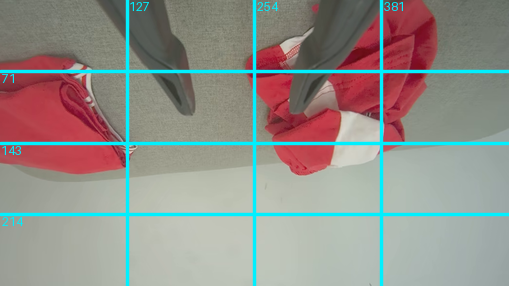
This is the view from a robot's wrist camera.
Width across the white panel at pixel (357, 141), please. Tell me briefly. About 3.7 cm, judging by the image.
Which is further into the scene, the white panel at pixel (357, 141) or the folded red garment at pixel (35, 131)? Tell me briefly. The folded red garment.
